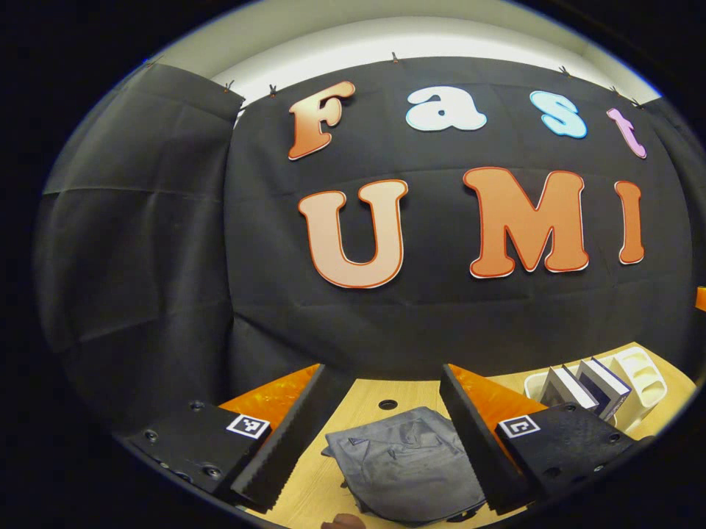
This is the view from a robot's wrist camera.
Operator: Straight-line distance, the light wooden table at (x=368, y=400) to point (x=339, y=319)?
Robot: Approximately 319 mm
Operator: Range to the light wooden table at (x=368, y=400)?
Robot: Approximately 634 mm
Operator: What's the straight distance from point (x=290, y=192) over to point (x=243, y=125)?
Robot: Approximately 479 mm
